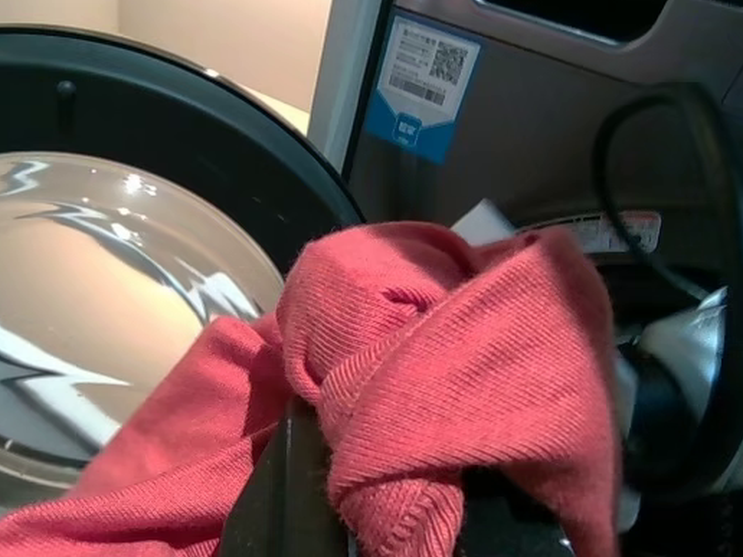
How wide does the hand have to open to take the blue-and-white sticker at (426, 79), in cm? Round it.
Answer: roughly 6 centimeters
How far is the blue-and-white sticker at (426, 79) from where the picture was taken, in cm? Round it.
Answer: roughly 34 centimeters
